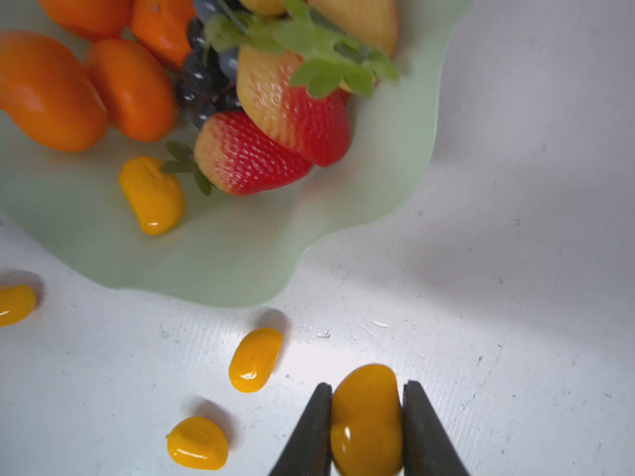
How far back from the lens is the yellow kumquat at (x=365, y=425) (centimeters)? Use a full sentence. Answer: The camera is separated from the yellow kumquat at (x=365, y=425) by 7.6 cm.
What is the distance between the point at (x=334, y=346) and the yellow kumquat at (x=365, y=425), measured point to point (centimeters)? Use a full sentence. Answer: A straight line from the point at (x=334, y=346) to the yellow kumquat at (x=365, y=425) would be 8.4 cm long.
As seen in the photo, which lies farther from the camera: the point at (x=334, y=346) or the point at (x=281, y=113)? Use a full sentence. Answer: In terms of distance to the camera, between the point at (x=334, y=346) and the point at (x=281, y=113) the larger belongs to the point at (x=334, y=346).
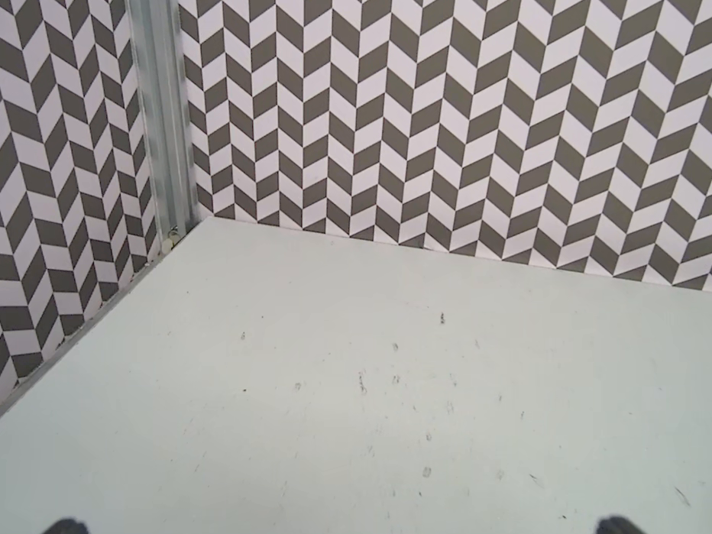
How far back from the lens is the point at (x=262, y=373) (centimeters)? Use a full sentence. Answer: The camera is separated from the point at (x=262, y=373) by 33.5 cm.
What is the distance between the point at (x=166, y=124) and the point at (x=6, y=18), measured point to point (centimeters)? Use a full sentence. Answer: A straight line from the point at (x=166, y=124) to the point at (x=6, y=18) would be 17.9 cm long.
As seen in the photo, which lies farther from the camera: the point at (x=605, y=272) or the point at (x=96, y=51)? Use a full sentence. Answer: In terms of distance to the camera, between the point at (x=605, y=272) and the point at (x=96, y=51) the larger belongs to the point at (x=605, y=272).
